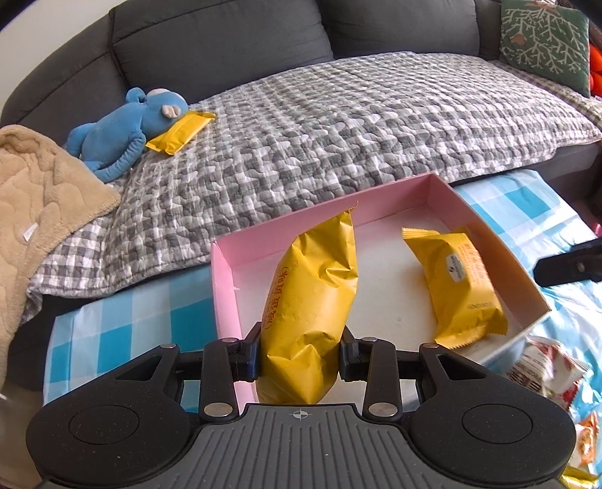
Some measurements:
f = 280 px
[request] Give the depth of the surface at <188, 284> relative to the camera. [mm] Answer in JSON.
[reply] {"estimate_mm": 303}
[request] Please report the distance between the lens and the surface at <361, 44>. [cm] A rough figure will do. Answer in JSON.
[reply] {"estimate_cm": 61}
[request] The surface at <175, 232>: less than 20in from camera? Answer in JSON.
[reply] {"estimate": true}
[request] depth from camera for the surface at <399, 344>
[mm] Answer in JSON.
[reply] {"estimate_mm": 216}
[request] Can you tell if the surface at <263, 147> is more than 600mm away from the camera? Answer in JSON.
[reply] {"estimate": false}
